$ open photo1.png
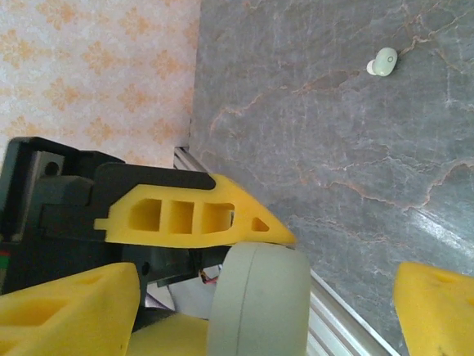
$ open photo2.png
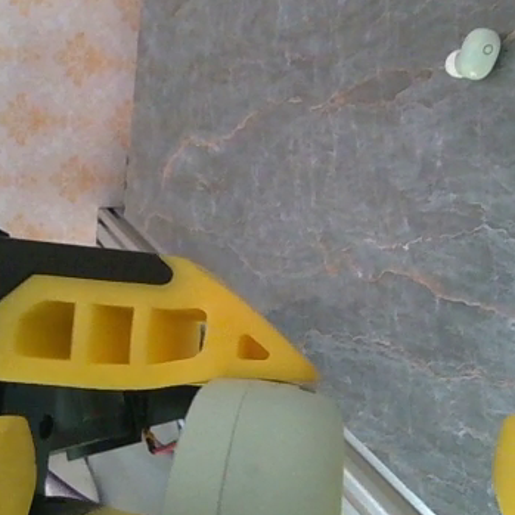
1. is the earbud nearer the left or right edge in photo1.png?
right
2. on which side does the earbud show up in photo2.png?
right
